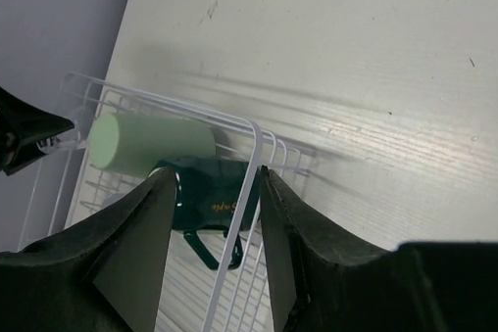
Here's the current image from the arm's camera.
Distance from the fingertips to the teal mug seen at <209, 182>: 0.214 m.
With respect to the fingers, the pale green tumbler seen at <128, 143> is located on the left.
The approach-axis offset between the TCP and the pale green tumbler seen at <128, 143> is 0.158 m.
